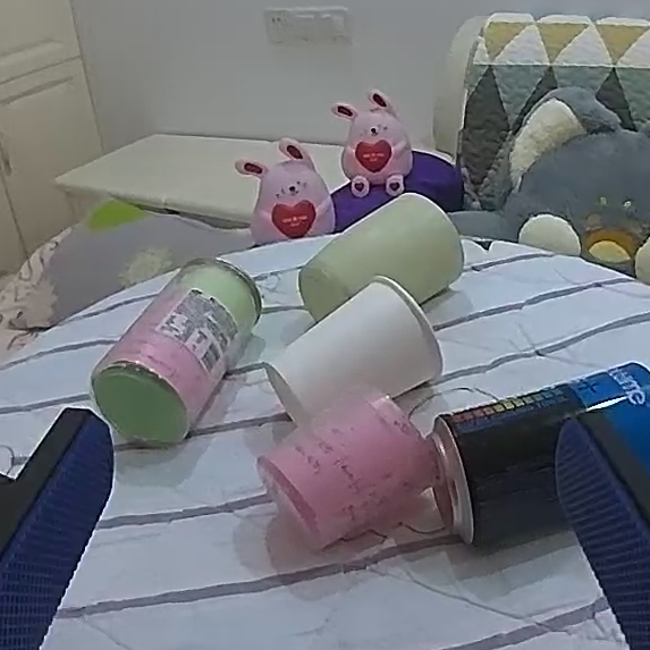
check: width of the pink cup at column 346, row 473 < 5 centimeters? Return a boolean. false
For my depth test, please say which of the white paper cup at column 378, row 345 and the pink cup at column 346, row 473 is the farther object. the white paper cup
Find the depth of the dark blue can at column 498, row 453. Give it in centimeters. 29.1 centimeters
